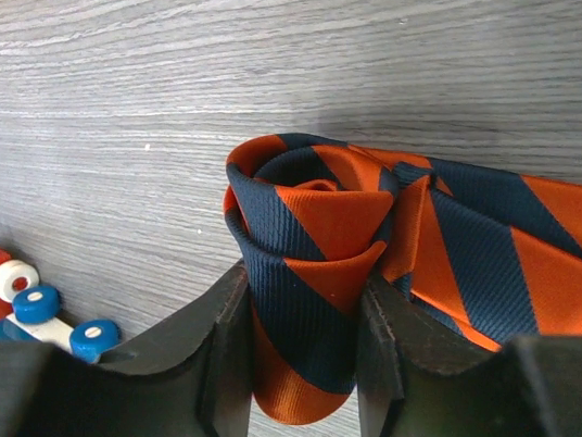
> Is the fabric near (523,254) positioned less than 40 millimeters from the arm's fingertips? Return a boolean.
false
